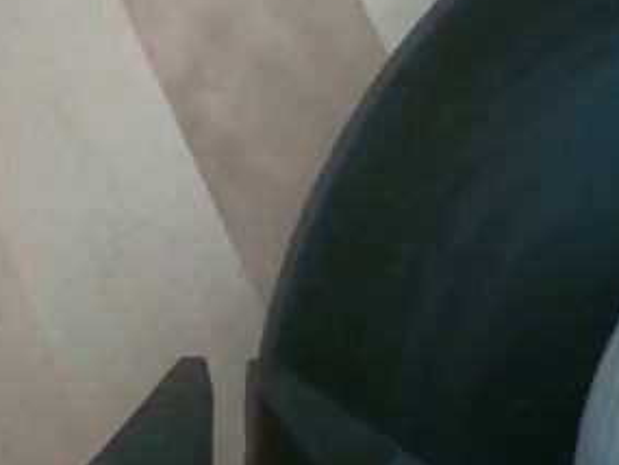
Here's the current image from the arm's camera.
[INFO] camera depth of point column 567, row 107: 6.1 inches
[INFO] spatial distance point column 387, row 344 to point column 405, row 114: 1.8 inches
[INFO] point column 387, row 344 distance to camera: 5.6 inches
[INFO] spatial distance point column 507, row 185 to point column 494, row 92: 0.7 inches
